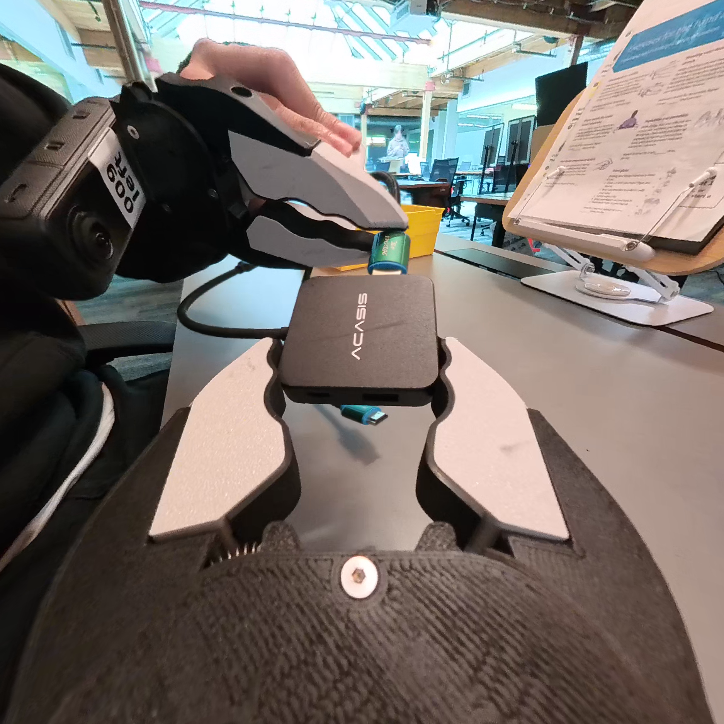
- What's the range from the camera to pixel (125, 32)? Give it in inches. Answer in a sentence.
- Pixel (125, 32) has a depth from the camera of 139 in.
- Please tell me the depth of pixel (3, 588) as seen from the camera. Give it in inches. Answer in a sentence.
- The camera depth at pixel (3, 588) is 8 in.
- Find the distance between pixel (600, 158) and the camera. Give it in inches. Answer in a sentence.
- Pixel (600, 158) has a depth from the camera of 17 in.
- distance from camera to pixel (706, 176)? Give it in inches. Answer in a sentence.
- The z-distance from the camera to pixel (706, 176) is 13 in.
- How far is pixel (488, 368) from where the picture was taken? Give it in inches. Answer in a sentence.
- The distance from the camera to pixel (488, 368) is 4 in.
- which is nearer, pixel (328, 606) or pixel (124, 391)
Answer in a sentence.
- When pixel (328, 606) and pixel (124, 391) are compared by distance to the camera, the closer is pixel (328, 606).
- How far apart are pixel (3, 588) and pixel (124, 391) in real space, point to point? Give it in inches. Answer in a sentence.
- The vector from pixel (3, 588) to pixel (124, 391) has a length of 8 in.
